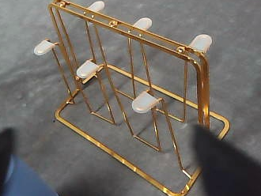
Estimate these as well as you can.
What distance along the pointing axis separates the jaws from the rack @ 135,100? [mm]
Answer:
200 millimetres
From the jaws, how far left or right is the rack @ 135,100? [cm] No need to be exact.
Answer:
3 centimetres to the right
